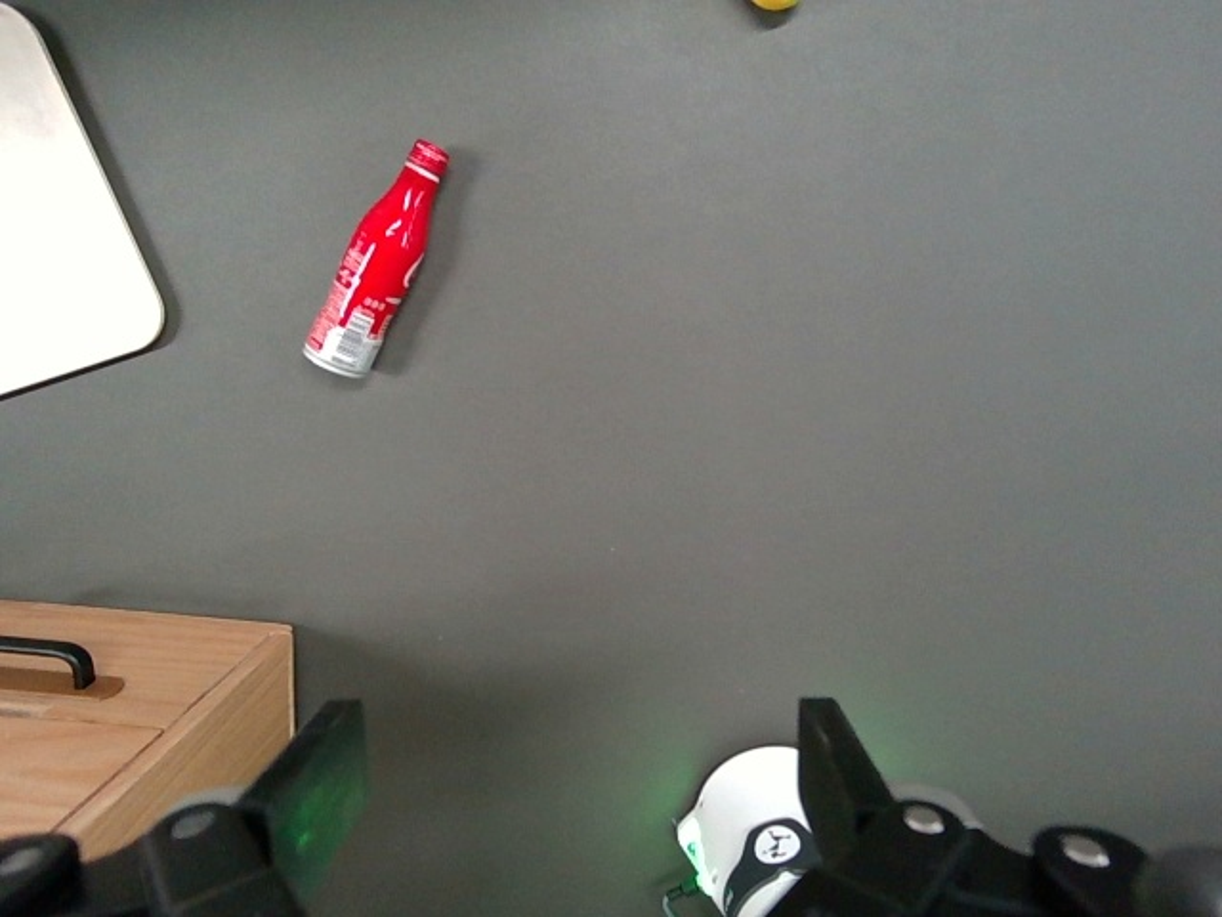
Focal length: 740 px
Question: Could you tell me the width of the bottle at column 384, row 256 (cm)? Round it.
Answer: around 5 centimeters

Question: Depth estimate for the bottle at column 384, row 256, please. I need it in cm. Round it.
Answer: around 56 centimeters

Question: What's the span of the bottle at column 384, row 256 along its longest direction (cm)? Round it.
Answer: around 19 centimeters

